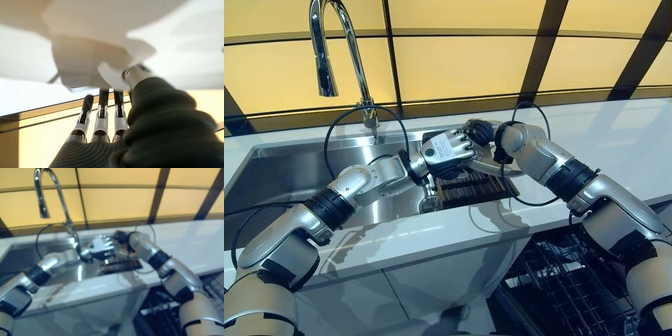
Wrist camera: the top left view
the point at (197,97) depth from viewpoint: 55.4 cm.
